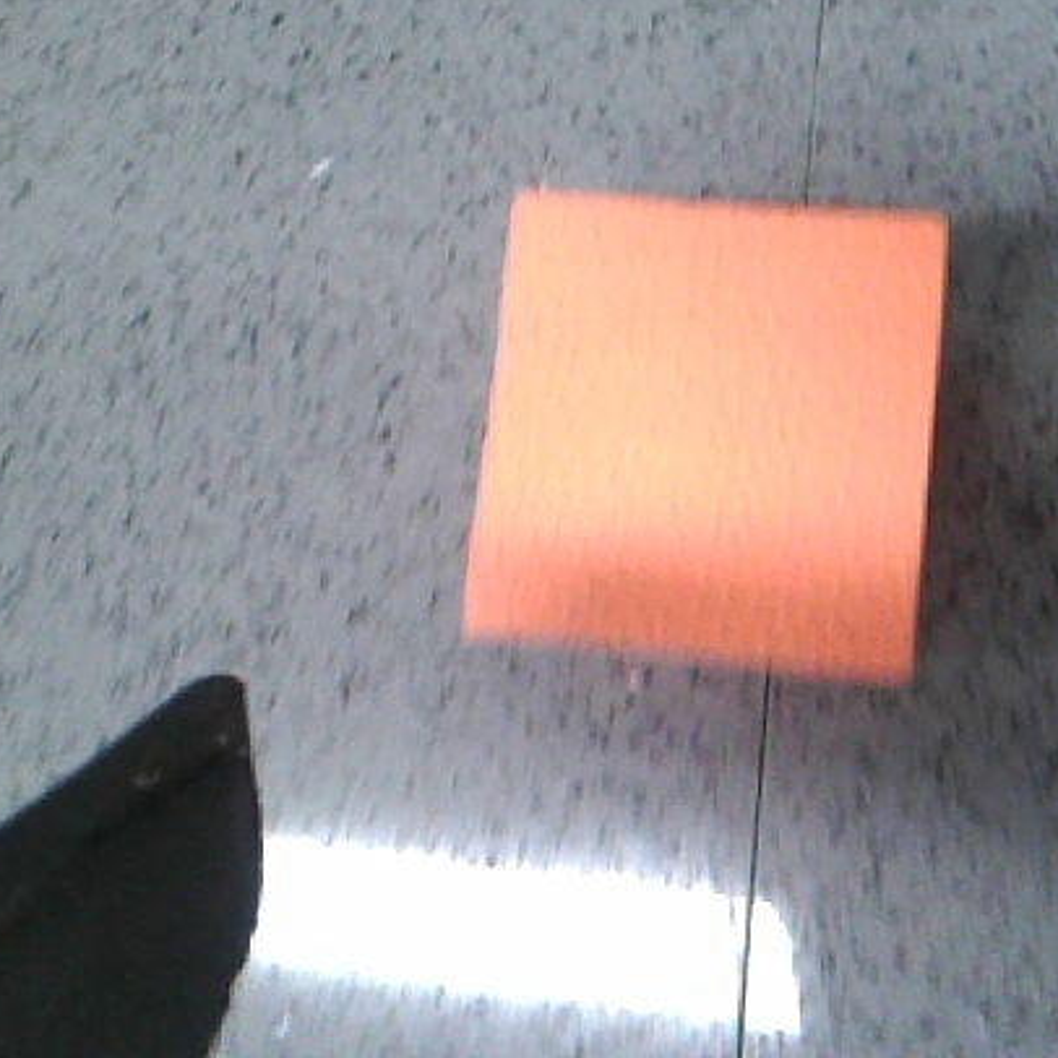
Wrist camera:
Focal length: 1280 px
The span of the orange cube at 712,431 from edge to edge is 6.1 centimetres.
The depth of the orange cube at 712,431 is 17.2 centimetres.
